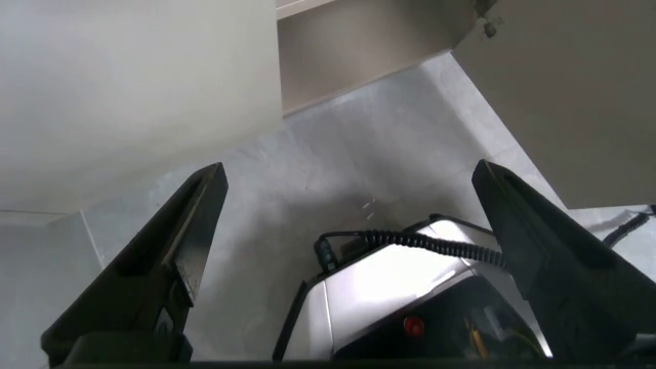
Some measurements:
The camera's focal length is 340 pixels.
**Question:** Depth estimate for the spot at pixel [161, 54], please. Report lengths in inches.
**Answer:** About 11.2 inches.

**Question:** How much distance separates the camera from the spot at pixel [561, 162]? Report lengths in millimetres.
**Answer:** That's 598 millimetres.

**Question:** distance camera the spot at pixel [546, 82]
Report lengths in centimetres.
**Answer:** 53.4 centimetres or so.

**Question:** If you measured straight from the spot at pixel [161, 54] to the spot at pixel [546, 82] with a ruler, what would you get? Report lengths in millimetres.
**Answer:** I'd say 560 millimetres.

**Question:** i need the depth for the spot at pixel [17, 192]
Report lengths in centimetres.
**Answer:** Close to 40.3 centimetres.

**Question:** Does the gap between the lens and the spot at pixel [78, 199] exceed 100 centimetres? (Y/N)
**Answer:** N

